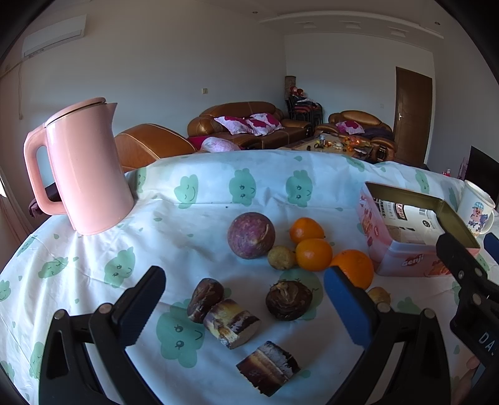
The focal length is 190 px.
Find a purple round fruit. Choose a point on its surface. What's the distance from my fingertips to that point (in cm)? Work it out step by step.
Where the fingertips would meet: at (243, 262), depth ≈ 13.1 cm
Purple round fruit: at (252, 232), depth ≈ 18.3 cm
Forward = object depth - fingertip depth = 18.3 - 13.1 = 5.2 cm
Right of the fingertips ≈ 0.8 cm
Down from the fingertips ≈ -1.6 cm
Total distance = √(forward² + right² + down²) = √(5.2² + 0.8² + (-1.6)²) = 5.5 cm
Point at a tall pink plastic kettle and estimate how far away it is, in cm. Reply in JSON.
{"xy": [89, 197], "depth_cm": 23.1}
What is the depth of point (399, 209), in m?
0.25
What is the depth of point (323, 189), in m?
0.29
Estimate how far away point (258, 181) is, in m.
0.30
